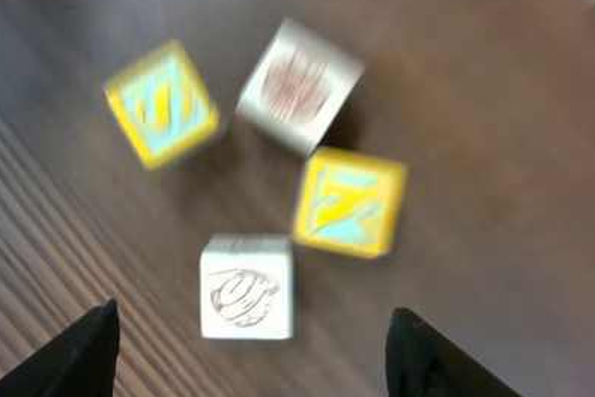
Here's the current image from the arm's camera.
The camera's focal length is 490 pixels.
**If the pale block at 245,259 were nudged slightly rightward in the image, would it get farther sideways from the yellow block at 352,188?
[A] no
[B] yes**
A

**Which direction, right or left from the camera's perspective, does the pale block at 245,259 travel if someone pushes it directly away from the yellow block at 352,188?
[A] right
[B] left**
B

